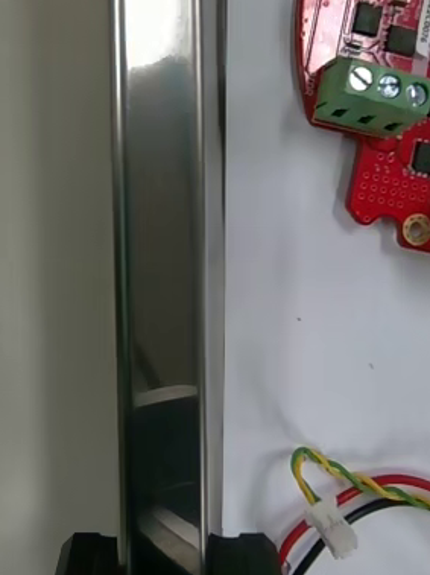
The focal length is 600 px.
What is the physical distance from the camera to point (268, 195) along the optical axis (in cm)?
12.2

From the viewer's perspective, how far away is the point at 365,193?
0.125 meters

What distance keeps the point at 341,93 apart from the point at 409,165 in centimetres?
2.5

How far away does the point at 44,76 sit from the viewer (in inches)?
4.26

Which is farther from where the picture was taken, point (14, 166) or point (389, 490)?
point (389, 490)

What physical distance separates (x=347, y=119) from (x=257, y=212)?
2.5 cm

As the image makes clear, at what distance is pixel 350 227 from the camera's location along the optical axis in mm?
128

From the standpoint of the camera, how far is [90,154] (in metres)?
0.111

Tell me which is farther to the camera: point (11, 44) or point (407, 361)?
point (407, 361)

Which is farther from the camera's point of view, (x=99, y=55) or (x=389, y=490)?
(x=389, y=490)

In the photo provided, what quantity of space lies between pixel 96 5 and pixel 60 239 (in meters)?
0.045

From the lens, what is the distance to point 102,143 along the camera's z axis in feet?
0.370

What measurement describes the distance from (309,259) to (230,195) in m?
0.022

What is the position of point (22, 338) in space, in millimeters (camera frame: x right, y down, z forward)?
(-37, 10, 115)

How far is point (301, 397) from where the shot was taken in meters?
0.132

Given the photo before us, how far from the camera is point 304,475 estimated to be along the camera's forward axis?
0.444 ft

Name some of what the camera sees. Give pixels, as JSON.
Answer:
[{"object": "tray", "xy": [170, 154]}, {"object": "red-yellow cable", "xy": [426, 505]}]

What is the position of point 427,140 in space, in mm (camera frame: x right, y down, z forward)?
(43, -30, 125)
